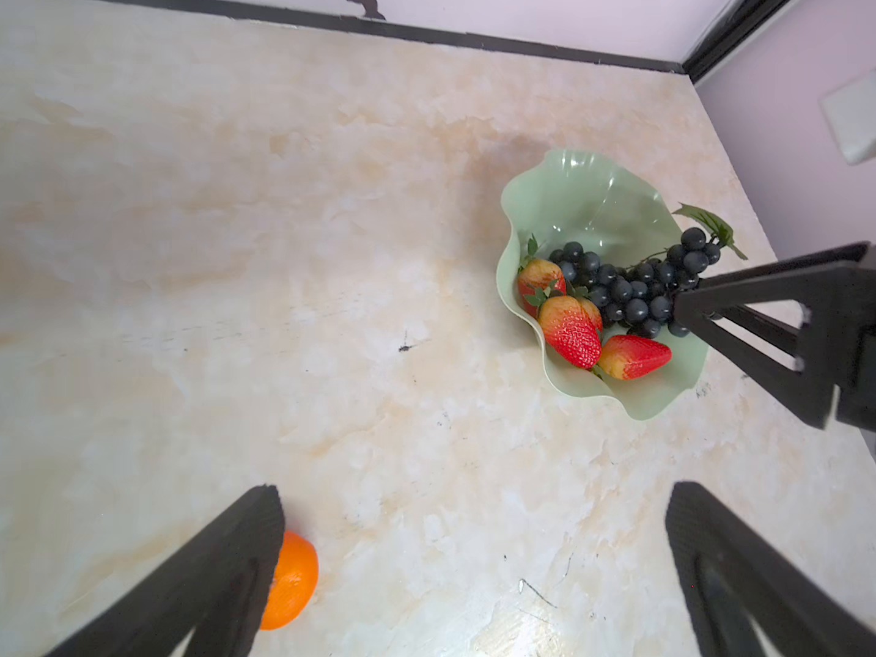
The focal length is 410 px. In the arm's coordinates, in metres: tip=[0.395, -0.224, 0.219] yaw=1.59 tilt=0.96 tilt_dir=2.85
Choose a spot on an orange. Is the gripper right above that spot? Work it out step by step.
Orange: pixel (296, 575)
Spot straight below the gripper: (338, 491)
Offset right in the image: about -0.022 m
Offset up in the image: about -0.038 m
Image right, in the arm's axes = (cos(yaw), sin(yaw)) = (cos(1.59), sin(1.59)) = (-0.019, 1.000)
Image up, in the arm's axes = (-sin(yaw), cos(yaw)) = (-1.000, -0.019)
Move = offset right * image right + offset up * image up = -0.022 * (-0.019, 1.000) + (-0.038) * (-1.000, -0.019) = (0.038, -0.021) m
Goal = tip + move = (0.395, -0.224) + (0.038, -0.021) = (0.433, -0.245) m
Distance to move = sqrt(0.038^2 + (-0.021)^2) = 0.043 m
Lined up (within 0.02 m)? 0.043 >= 0.02, so no
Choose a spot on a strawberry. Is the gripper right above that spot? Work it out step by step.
Strawberry: pixel (634, 356)
Spot straight below the gripper: (338, 491)
Offset right in the image: about 0.213 m
Offset up in the image: about 0.090 m
Image right, in the arm's axes = (cos(yaw), sin(yaw)) = (cos(1.59), sin(1.59)) = (-0.019, 1.000)
Image up, in the arm's axes = (-sin(yaw), cos(yaw)) = (-1.000, -0.019)
Move = offset right * image right + offset up * image up = 0.213 * (-0.019, 1.000) + 0.090 * (-1.000, -0.019) = (-0.094, 0.211) m
Goal = tip + move = (0.395, -0.224) + (-0.094, 0.211) = (0.301, -0.013) m
Distance to move = sqrt((-0.094)^2 + 0.211^2) = 0.231 m
Lined up (within 0.02 m)? 0.231 >= 0.02, so no
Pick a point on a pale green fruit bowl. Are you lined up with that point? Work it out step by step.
Pale green fruit bowl: pixel (577, 198)
Spot straight below the gripper: (338, 491)
Offset right in the image: about 0.192 m
Offset up in the image: about 0.239 m
Image right, in the arm's axes = (cos(yaw), sin(yaw)) = (cos(1.59), sin(1.59)) = (-0.019, 1.000)
Image up, in the arm's axes = (-sin(yaw), cos(yaw)) = (-1.000, -0.019)
Move = offset right * image right + offset up * image up = 0.192 * (-0.019, 1.000) + 0.239 * (-1.000, -0.019) = (-0.243, 0.187) m
Goal = tip + move = (0.395, -0.224) + (-0.243, 0.187) = (0.152, -0.037) m
Distance to move = sqrt((-0.243)^2 + 0.187^2) = 0.307 m
Lined up (within 0.02 m)? 0.307 >= 0.02, so no
